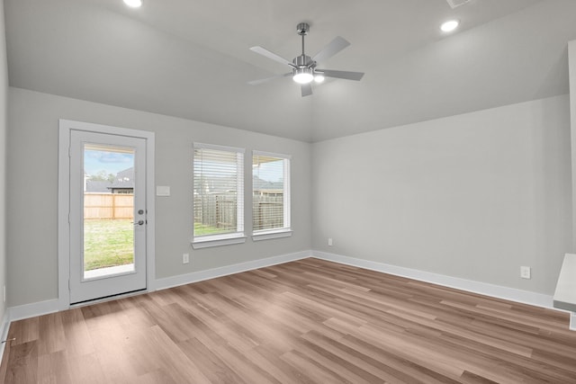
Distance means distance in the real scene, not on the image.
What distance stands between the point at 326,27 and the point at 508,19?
1752 mm

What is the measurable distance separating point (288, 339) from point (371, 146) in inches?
141

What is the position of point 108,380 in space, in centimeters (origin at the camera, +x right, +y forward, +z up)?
(-127, 204, -134)

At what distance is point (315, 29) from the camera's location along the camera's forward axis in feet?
9.94

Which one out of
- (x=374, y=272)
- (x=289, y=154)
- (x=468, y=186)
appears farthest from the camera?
(x=289, y=154)

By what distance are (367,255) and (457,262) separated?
4.79 feet

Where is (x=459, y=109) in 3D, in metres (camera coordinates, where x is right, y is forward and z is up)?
(2.35, 3.93, 1.13)

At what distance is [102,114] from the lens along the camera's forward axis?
3562 millimetres

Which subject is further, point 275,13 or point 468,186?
point 468,186

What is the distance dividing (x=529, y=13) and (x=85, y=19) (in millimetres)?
4174

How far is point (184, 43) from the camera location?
327cm

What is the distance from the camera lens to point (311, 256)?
6.09 metres

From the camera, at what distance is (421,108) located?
4188 mm

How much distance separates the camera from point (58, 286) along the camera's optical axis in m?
3.24

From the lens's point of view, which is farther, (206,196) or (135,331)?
(206,196)

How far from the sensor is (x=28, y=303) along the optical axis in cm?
308

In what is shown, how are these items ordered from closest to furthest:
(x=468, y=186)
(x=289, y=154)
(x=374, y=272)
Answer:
(x=468, y=186) < (x=374, y=272) < (x=289, y=154)

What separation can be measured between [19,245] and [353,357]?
11.6 feet

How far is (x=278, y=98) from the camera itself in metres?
4.65

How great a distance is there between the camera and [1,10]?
7.56 feet

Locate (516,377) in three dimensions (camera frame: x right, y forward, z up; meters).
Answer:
(1.64, 2.06, -1.33)

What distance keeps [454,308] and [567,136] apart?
2.31m

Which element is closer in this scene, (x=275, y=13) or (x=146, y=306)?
(x=275, y=13)
